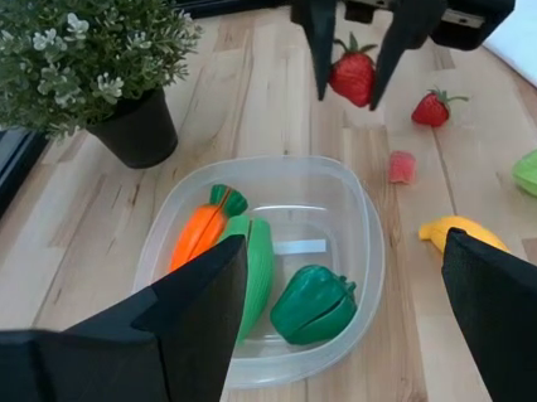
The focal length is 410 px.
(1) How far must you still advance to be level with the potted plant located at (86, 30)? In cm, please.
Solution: 21.5 cm
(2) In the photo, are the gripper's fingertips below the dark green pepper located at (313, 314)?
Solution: no
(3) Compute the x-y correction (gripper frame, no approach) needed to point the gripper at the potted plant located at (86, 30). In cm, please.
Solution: left by 16.9 cm and up by 5.6 cm
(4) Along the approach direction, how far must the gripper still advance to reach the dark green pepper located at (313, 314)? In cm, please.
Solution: 11.5 cm
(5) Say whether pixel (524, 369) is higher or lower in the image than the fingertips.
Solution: lower
